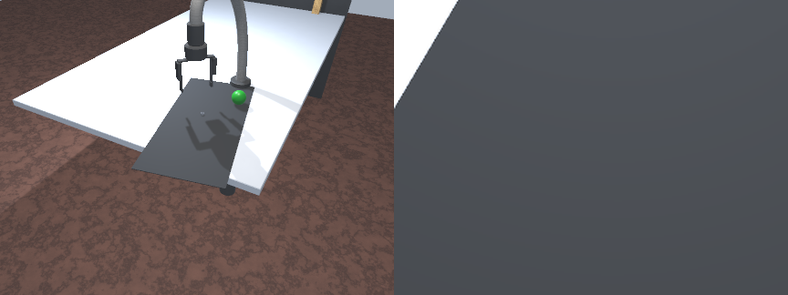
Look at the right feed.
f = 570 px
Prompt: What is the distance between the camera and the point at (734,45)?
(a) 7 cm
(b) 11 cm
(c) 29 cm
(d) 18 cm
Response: d

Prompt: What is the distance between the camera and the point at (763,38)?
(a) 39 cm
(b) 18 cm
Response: b

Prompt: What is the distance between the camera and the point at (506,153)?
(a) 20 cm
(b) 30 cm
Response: a

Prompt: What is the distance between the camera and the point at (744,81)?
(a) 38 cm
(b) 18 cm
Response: b

